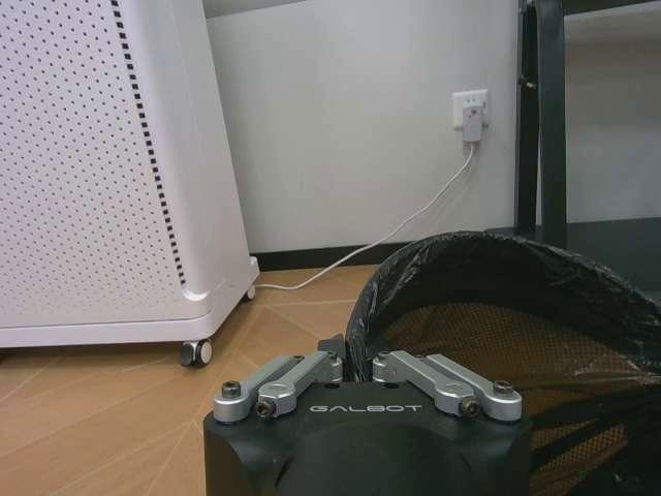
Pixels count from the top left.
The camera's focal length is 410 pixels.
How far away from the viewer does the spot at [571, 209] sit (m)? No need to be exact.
~1.05 metres
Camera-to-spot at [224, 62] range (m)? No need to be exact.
~1.03 metres
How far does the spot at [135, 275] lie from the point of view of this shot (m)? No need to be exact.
~0.71 metres
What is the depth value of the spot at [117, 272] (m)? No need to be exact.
~0.71 metres
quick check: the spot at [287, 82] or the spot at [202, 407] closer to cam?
the spot at [202, 407]
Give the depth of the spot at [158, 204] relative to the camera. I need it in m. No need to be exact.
~0.66 metres
